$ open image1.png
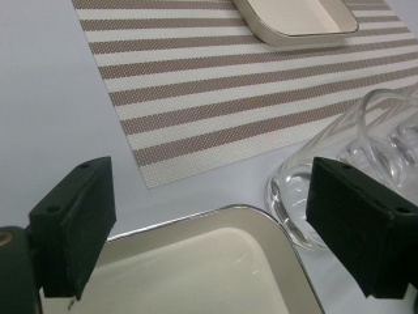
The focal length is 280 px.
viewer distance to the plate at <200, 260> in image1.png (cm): 15.4
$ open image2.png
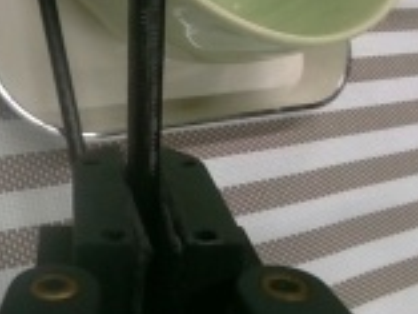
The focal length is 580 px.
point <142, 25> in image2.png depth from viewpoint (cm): 8.9
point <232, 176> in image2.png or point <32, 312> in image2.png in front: point <32, 312> in image2.png
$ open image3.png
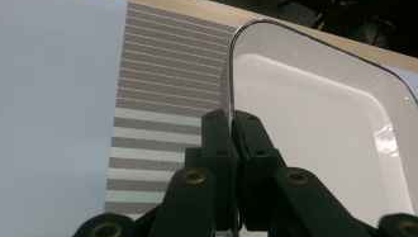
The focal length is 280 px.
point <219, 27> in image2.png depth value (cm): 14.5
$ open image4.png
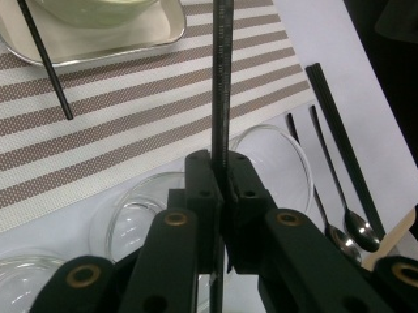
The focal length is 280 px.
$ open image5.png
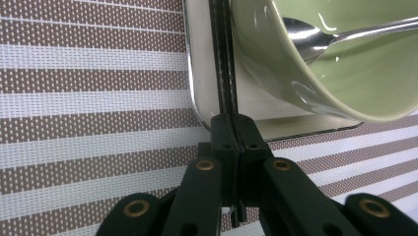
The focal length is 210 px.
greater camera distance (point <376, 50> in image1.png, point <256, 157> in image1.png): point <376, 50> in image1.png
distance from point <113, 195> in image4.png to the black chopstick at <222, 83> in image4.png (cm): 15.2
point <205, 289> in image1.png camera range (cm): 15.0
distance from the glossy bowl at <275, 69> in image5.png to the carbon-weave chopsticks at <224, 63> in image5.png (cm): 3.1
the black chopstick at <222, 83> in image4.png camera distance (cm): 8.9
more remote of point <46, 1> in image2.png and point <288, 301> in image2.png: point <46, 1> in image2.png
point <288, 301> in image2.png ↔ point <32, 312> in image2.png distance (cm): 3.1
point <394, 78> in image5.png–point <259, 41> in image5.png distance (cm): 9.1
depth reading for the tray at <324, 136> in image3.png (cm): 20.5
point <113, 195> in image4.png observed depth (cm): 20.9
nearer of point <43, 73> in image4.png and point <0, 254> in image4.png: point <0, 254> in image4.png
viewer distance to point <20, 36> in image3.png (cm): 29.2
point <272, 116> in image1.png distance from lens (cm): 23.5
